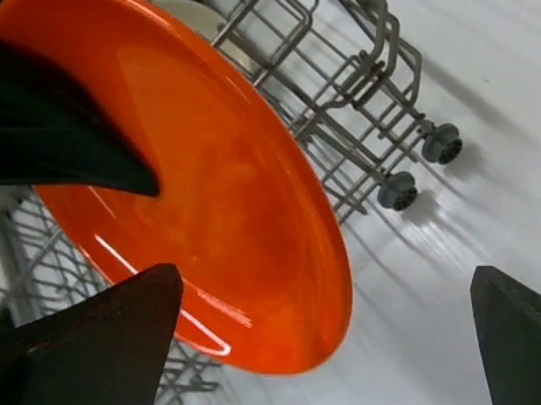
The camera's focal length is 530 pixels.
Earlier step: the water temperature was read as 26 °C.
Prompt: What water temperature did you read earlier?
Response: 26 °C

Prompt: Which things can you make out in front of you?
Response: I can see a shiny orange dish, a grey wire rack and a pale surface, with dark gripper parts at the edges.

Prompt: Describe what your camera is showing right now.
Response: A glossy orange dish is held up close at a tilt, with a metal wire rack behind it over a white surface.

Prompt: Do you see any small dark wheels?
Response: Yes, I do.

Prompt: Is the plate @ (198, 172) inside 4.5 cm of the manipulator's finger tips? Reply YES or NO.
Response: NO.

